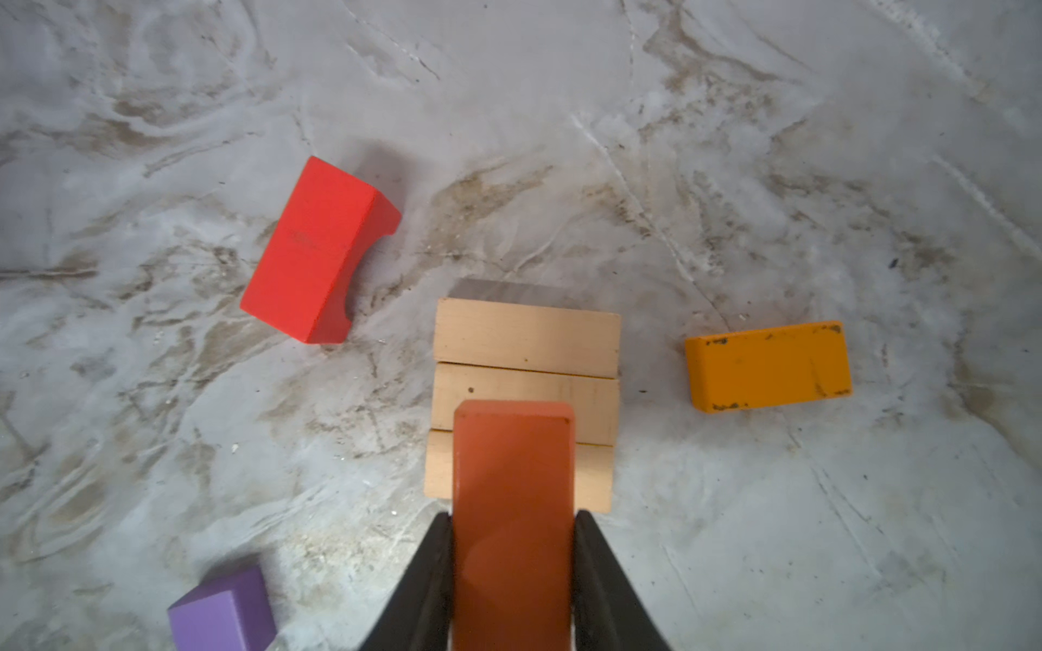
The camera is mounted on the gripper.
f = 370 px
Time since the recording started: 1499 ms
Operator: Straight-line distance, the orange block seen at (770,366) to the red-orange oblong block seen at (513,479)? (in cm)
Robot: Best guess: 11.8 centimetres.
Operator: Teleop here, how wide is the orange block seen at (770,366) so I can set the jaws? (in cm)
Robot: It measures about 2.8 centimetres.
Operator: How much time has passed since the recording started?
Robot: 1499 ms have passed since the recording started.
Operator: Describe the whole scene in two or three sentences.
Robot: A gripper with dark fingers holds a red-orange block above a grey and brown marbled surface. Beneath it are three beige, wood-like pieces laid side by side. A red block with a curved cut-out, a yellow-orange block and a purple block lie around them.
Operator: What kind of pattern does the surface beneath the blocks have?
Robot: Marble-like veins and patches
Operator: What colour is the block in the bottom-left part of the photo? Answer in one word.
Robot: Purple
